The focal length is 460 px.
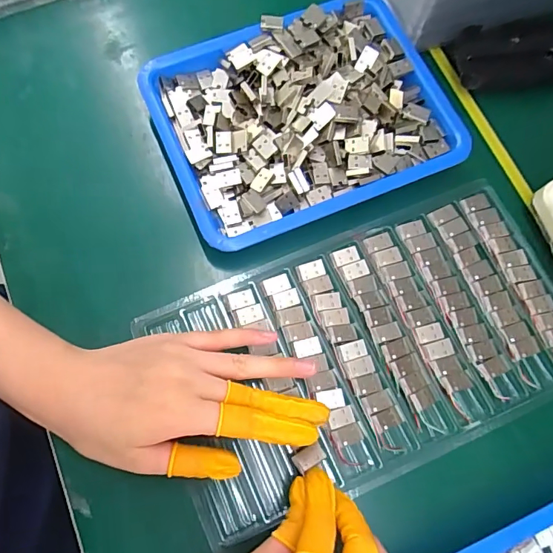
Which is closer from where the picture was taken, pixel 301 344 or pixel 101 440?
pixel 101 440

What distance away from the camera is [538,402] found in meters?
0.32

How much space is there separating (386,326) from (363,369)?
0.113 feet

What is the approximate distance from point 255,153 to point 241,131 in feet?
0.06

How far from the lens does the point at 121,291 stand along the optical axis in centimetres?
33.0

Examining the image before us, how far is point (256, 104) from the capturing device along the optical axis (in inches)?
14.14

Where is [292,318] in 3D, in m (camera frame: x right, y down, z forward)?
(0.010, 0.030, 0.325)

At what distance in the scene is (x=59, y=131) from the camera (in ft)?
1.20

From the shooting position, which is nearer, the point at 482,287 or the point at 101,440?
the point at 101,440

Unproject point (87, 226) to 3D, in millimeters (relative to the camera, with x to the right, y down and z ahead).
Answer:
(-145, -38, 343)

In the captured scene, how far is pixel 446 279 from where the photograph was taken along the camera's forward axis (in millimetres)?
340

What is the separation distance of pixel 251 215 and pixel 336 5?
0.646 ft

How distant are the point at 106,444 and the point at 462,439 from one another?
0.23 metres

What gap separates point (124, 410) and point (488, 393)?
0.24 meters

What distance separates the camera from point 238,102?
36.0cm

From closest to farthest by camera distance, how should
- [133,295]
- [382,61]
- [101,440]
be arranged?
[101,440]
[133,295]
[382,61]

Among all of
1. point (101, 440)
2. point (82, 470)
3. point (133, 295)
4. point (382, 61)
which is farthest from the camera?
point (382, 61)

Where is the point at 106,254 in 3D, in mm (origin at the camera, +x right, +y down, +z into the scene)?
(-129, -17, 339)

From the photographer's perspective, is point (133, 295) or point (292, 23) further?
point (292, 23)

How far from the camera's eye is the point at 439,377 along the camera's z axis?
12.54 inches

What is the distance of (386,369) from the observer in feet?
1.05

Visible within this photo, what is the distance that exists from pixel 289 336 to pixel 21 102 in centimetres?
29.8

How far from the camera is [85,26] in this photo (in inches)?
15.80
